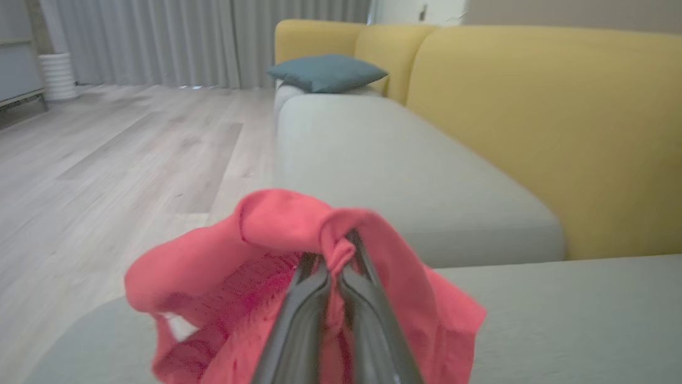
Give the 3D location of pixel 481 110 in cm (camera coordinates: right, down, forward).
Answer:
(42.3, -24.4, 93.7)

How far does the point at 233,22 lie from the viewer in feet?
10.208

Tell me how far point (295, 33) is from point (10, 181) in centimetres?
206.6

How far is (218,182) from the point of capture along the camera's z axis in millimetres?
1336

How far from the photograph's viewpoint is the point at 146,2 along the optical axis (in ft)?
9.443

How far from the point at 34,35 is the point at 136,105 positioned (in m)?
0.933

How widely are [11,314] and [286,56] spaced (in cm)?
239.3

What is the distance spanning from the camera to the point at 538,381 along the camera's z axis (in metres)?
0.245

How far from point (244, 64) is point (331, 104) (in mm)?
2548

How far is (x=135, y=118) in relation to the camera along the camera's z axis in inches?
83.43

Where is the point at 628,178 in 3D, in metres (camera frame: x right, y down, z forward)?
(0.509, -0.025, 0.532)

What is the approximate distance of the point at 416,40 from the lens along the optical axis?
146.3cm

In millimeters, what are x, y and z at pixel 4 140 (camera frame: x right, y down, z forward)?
(-1943, -306, 1627)

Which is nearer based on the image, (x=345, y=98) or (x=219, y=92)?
(x=345, y=98)

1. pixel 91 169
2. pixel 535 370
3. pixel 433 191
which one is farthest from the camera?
pixel 91 169

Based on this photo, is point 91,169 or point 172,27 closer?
point 91,169

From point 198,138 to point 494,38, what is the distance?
62.64 inches

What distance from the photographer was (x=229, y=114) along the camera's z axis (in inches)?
92.45

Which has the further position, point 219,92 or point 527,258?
point 219,92

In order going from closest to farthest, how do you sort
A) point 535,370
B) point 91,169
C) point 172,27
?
point 535,370 → point 91,169 → point 172,27

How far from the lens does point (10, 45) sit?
181.5 cm

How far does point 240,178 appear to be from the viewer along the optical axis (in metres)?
1.386

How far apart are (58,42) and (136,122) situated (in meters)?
1.664
